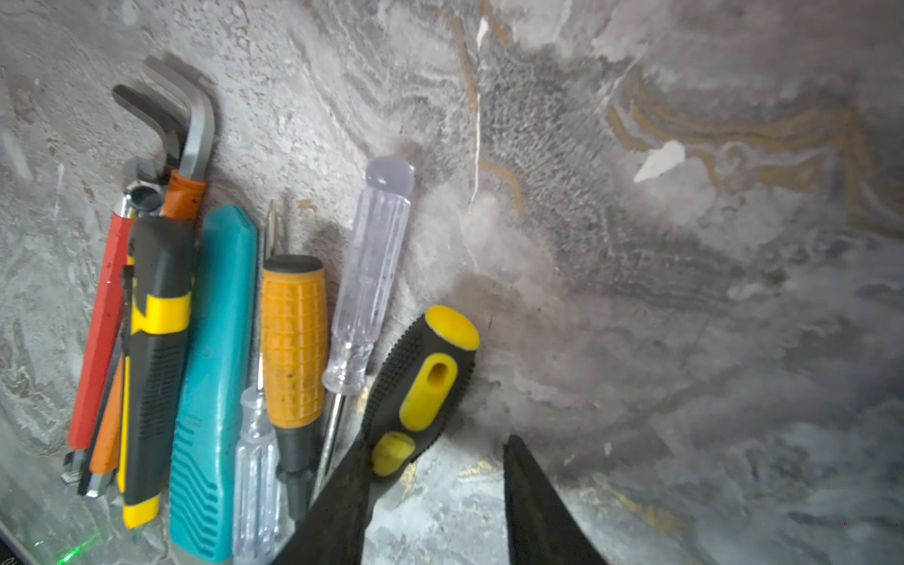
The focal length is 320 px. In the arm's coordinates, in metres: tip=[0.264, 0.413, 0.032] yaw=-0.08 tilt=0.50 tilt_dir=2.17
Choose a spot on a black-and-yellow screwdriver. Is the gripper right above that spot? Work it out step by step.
Black-and-yellow screwdriver: at (425, 382)
Spot straight below the gripper: (426, 457)
Gap right in the image ≈ 0.002 m
Gap up in the image ≈ 0.024 m
Image right, in the arm's axes = (cos(yaw), sin(yaw)) = (cos(-0.08), sin(-0.08)) = (0.997, -0.080)
Image up, in the arm's axes = (-sin(yaw), cos(yaw)) = (0.080, 0.997)
Move = gap right × image right + gap up × image up = 0.002 × (0.997, -0.080) + 0.024 × (0.080, 0.997) = (0.004, 0.024) m
Target = tip + move = (0.264, 0.413) + (0.004, 0.024) = (0.268, 0.437) m
Length of the move = √(0.004² + 0.024²) = 0.024 m
Lined up (within 0.02 m)? 0.024 ≥ 0.02, so no
